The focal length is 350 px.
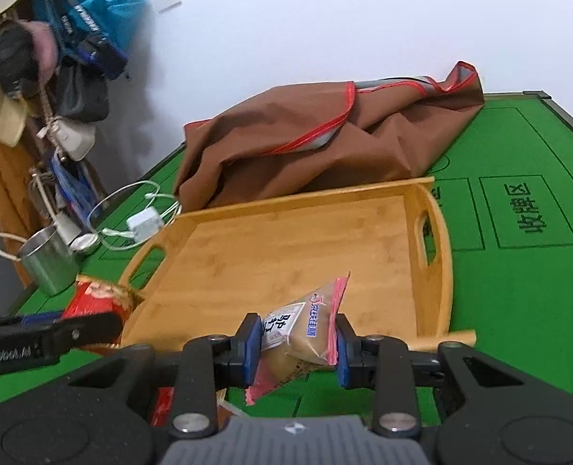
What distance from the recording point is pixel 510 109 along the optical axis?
601 millimetres

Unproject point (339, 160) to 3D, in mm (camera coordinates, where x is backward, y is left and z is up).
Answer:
(-425, -65, 89)

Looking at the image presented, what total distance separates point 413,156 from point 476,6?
0.502 meters

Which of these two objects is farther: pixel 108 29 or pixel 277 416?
pixel 108 29

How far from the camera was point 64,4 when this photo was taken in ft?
2.183

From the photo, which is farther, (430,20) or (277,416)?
(430,20)

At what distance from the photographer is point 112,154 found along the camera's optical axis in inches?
46.83

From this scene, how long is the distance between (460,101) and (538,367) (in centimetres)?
57.6

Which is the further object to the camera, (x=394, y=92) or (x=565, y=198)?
(x=394, y=92)

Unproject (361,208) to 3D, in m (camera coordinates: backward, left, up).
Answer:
(-0.424, -0.091, 0.029)

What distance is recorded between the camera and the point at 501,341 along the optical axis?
0.231m

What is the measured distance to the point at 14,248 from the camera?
877 millimetres

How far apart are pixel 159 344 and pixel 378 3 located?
796mm

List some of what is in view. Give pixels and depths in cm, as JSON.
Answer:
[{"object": "pink-edged pastry packet", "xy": [300, 332], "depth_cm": 12.6}]

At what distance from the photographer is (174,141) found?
1.074m

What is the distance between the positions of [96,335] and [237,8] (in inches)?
34.09

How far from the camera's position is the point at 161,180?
2.608 ft

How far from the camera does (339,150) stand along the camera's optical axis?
1.401 ft
